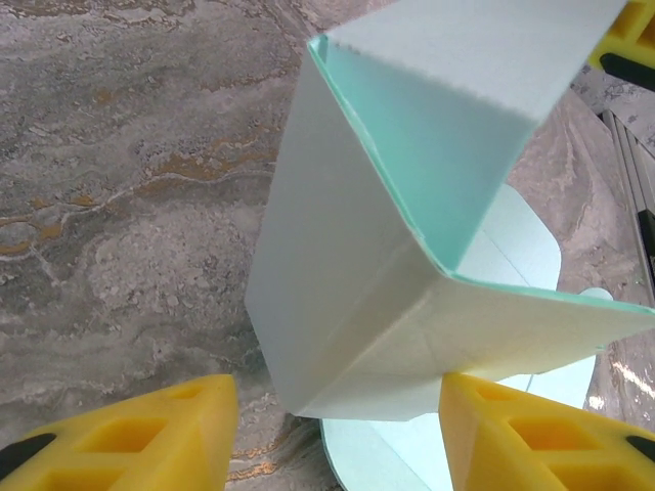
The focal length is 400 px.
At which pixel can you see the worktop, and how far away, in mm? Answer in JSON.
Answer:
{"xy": [124, 184], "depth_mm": 150}

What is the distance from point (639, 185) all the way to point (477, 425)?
0.62 metres

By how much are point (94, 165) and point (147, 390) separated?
8.4cm

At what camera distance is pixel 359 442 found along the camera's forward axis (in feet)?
0.51

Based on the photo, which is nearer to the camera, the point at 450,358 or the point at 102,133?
the point at 450,358

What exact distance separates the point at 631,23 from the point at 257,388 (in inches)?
6.81

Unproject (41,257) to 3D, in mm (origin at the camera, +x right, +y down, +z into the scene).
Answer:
(-92, 4, 126)

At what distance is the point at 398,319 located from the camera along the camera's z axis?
65 mm

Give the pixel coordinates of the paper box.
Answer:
[348,296]

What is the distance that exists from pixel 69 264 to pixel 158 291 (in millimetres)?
29

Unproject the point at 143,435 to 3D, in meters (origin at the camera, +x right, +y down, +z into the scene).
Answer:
(-0.034, 0.034, 0.072)

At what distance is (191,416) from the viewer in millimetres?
69

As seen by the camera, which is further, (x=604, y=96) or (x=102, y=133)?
(x=604, y=96)

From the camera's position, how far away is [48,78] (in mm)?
150

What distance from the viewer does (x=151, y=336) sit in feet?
0.44

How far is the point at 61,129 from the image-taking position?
0.14 meters

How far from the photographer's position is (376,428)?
161 mm

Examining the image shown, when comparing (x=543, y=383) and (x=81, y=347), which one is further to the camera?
(x=543, y=383)

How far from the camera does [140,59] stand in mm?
176
